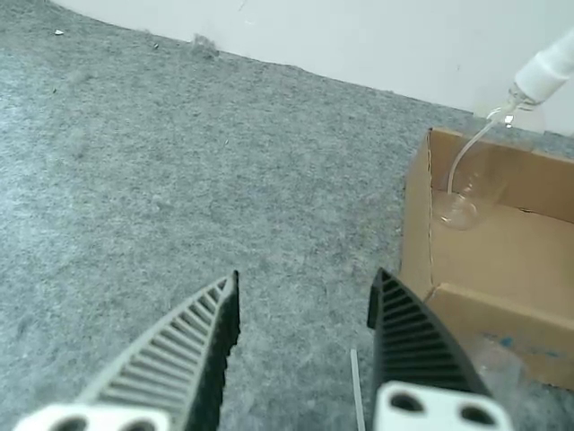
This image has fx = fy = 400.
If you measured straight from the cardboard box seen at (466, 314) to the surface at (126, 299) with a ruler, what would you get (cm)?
22.0 centimeters.
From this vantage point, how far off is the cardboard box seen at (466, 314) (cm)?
24.8 centimeters.
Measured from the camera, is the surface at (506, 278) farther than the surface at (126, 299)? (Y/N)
Y.
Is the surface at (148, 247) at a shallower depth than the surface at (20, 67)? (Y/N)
Y.
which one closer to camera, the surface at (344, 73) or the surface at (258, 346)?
The surface at (258, 346).
